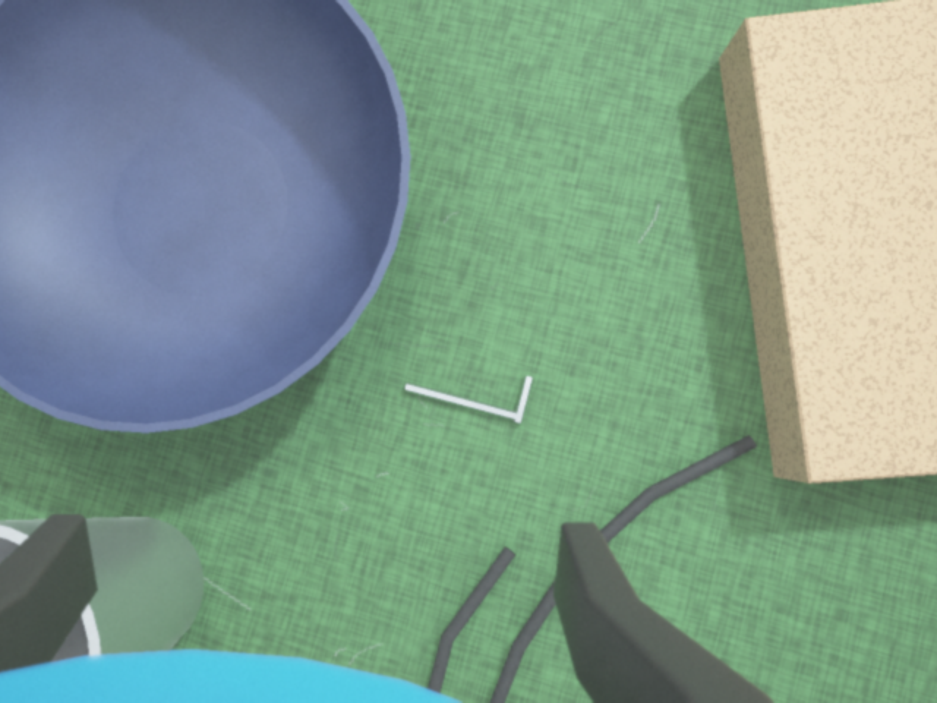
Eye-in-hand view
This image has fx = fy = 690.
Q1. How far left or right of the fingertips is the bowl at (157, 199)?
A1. Looks like 9.2 centimeters to the left.

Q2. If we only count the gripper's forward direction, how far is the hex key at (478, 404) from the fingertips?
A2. 14.4 centimeters along the approach axis.

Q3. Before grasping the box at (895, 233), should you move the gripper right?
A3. yes

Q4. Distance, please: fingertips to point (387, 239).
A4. Looks like 14.2 centimeters.

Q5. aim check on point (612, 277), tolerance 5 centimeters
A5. no

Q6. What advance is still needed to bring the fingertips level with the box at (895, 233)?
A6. The box at (895, 233) is 13.5 centimeters ahead.

